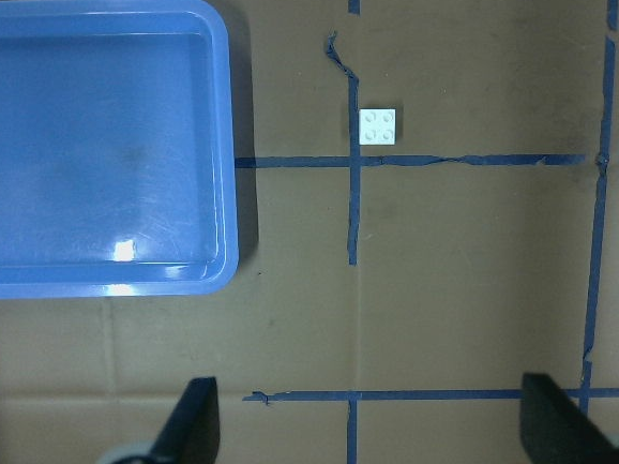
| fingertip-to-blue tray at (109, 163) distance | 39.9 centimeters. |
